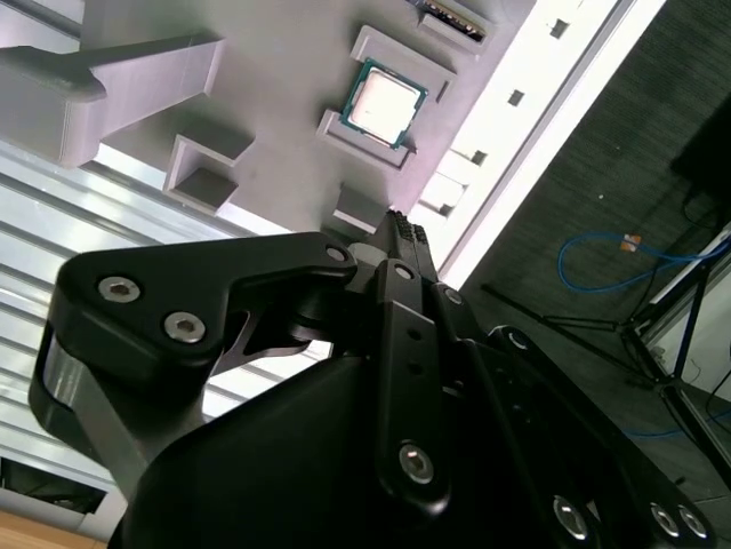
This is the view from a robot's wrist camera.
Point x=305, y=64 — depth? [m]
around 0.254 meters
Can you measure point x=305, y=64 to point x=543, y=361? [m]
around 0.212 meters
Say the depth of point x=543, y=361. [m]
around 0.116 meters
what is distance of point x=692, y=414 to the camera
[m]
around 0.952 meters
Give me the range from the camera to point x=605, y=311. [m]
around 1.335 meters
How long would a straight line from point x=605, y=311 to point x=692, y=414 be? [m]
around 0.425 meters
